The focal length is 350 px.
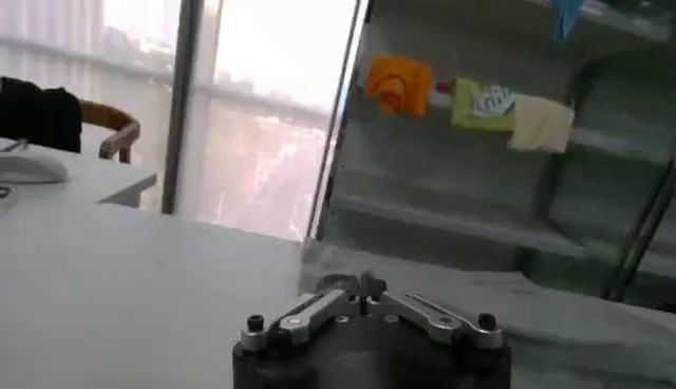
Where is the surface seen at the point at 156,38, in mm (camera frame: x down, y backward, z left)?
(-709, -1529, 807)

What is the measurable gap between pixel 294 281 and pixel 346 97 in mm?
618

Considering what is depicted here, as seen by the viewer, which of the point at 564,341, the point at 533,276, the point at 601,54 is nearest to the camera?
the point at 564,341

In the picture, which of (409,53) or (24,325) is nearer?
(24,325)

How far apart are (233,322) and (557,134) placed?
110.4cm

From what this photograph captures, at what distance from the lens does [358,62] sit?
2.937 ft

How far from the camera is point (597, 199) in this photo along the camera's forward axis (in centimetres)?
123.5

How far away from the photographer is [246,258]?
0.450 metres

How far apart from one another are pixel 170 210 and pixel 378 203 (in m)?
1.122

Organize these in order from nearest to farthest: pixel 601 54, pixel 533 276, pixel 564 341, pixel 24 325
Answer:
pixel 24 325 → pixel 564 341 → pixel 601 54 → pixel 533 276

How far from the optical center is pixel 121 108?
1604mm

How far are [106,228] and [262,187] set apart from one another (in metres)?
1.235

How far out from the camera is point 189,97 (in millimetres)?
1584

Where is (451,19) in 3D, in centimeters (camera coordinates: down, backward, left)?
(-68.2, -131.8, -42.8)

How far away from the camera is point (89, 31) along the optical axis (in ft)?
4.974

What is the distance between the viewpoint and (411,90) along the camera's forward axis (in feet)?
3.253

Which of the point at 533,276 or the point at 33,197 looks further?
the point at 533,276

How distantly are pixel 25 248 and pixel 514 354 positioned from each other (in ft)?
1.757

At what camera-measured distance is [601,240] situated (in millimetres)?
1210

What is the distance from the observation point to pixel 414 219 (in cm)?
110.0

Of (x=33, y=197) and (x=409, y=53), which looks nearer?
(x=33, y=197)

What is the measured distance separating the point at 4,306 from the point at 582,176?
62.11 inches

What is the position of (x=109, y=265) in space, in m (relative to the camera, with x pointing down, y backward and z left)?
(0.071, -0.367, 0.244)
